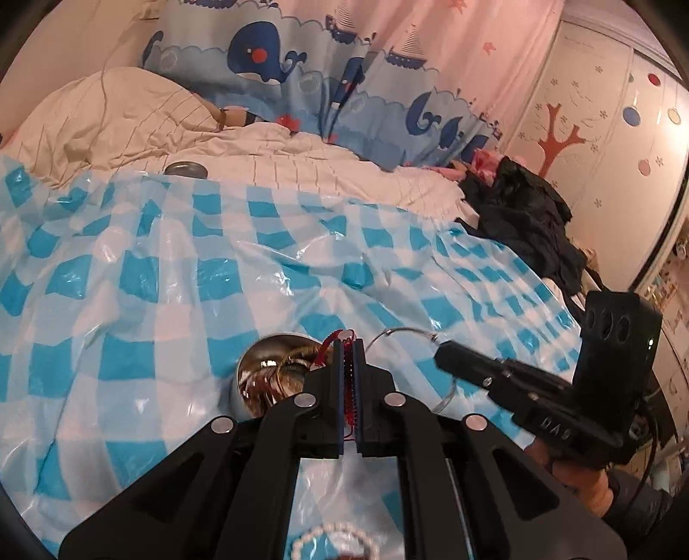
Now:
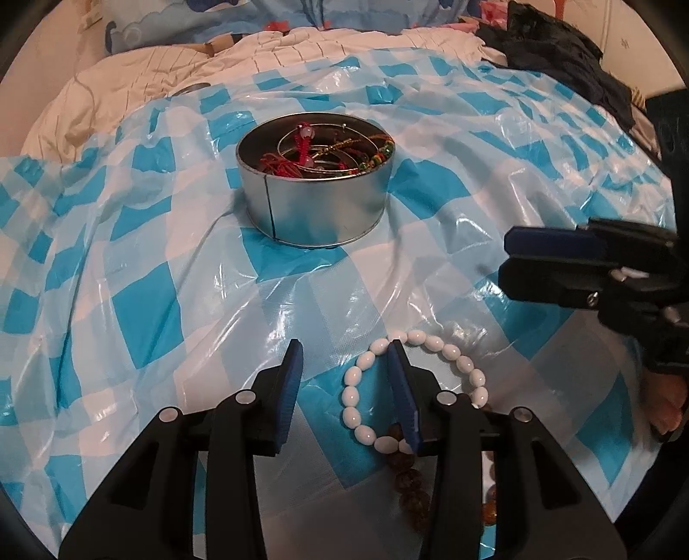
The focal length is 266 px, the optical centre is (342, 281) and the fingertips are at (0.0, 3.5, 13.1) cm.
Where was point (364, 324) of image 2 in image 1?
[309, 516]
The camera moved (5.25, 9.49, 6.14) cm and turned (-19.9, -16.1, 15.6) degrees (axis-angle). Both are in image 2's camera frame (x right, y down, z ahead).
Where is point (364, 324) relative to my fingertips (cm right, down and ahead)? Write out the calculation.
Match in image 1: (309, 516)
Lens distortion: too large to triangulate
Estimated depth: about 12.6 cm
Right of the camera = (x - centre x) * depth / focal length = (364 - 342) * 12.6 / 266 = 1.0 cm
Down from the camera = (y - centre y) * depth / focal length = (324 - 281) * 12.6 / 266 = 2.0 cm
From the fingertips = (right, down, depth) - fingertips = (1.0, 2.0, 12.6) - (0.0, 3.5, 13.1) = (1.0, -1.5, -0.5) cm
Is that point where the fingertips would close? maybe
